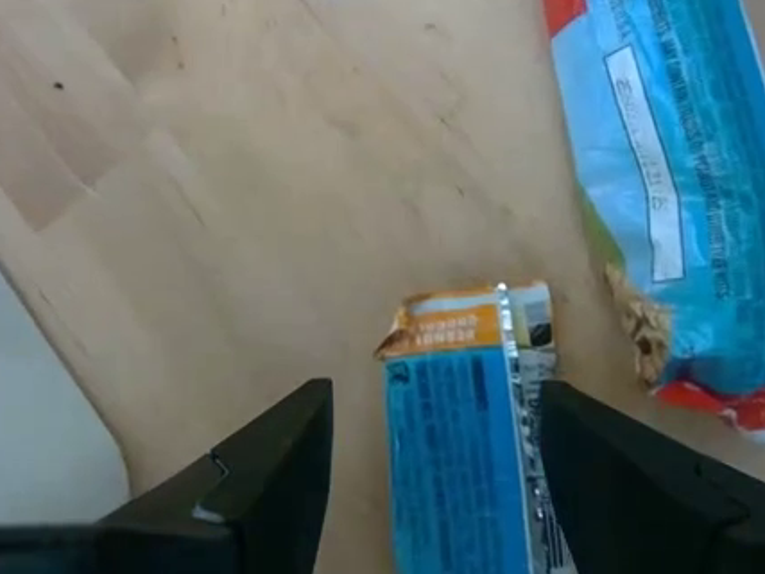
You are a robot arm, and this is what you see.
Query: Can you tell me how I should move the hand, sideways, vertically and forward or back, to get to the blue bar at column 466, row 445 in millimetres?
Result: 6 to the right, 10 down, 1 forward
